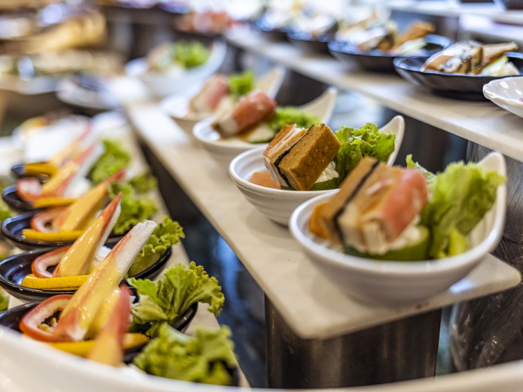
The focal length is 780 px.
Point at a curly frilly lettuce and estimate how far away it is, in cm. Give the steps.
Location: (189, 356)
Edge pixels: (138, 355), (235, 359)
Apparent size = √((235 - 138)² + (359 - 355)²) = 97 px
Physical size ≈ 5.6 cm
Distance from the camera = focal length × physical size / apparent size = 780 × 5.6 / 97 = 45.0 cm
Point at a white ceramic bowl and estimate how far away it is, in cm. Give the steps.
Location: (402, 273)
Edge pixels: (322, 268), (499, 238)
Apparent size = √((499 - 322)² + (268 - 238)²) = 180 px
Physical size ≈ 10.0 cm
Distance from the camera = focal length × physical size / apparent size = 780 × 10.0 / 180 = 43.3 cm
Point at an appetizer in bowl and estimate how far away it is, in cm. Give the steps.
Location: (404, 228)
Edge pixels: (303, 250), (504, 204)
Apparent size = √((504 - 303)² + (250 - 204)²) = 206 px
Physical size ≈ 11.7 cm
Distance from the camera = focal length × physical size / apparent size = 780 × 11.7 / 206 = 44.3 cm
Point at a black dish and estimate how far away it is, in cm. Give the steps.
Location: (379, 55)
Edge pixels: (334, 55), (450, 42)
Apparent size = √((450 - 334)² + (55 - 42)²) = 117 px
Physical size ≈ 11.8 cm
Distance from the camera = focal length × physical size / apparent size = 780 × 11.8 / 117 = 78.7 cm
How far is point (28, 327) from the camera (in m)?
0.492
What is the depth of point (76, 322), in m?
0.480
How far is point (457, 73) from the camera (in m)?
0.629
